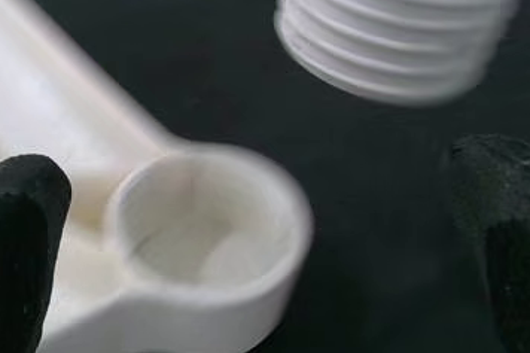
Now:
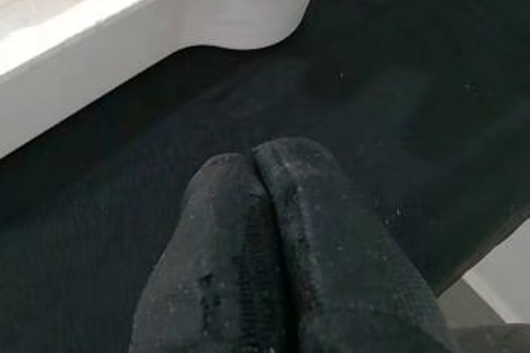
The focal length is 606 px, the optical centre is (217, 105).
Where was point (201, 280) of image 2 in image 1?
on the gripper
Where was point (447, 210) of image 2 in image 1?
out of view
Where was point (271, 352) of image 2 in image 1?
on the gripper
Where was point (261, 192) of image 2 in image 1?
on the gripper
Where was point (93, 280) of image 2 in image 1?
out of view
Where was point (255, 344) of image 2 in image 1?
on the gripper
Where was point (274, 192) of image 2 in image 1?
on the gripper
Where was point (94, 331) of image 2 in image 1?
out of view
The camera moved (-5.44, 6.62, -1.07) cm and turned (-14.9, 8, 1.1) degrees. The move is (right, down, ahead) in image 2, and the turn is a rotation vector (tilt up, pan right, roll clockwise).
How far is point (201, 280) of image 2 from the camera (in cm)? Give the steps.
In image 1: it moves with the camera, so can't triangulate
Estimated depth ≈ 6.5 cm
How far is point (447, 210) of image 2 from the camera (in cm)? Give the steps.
In image 1: out of view, so can't triangulate
Estimated depth ≈ 23.3 cm
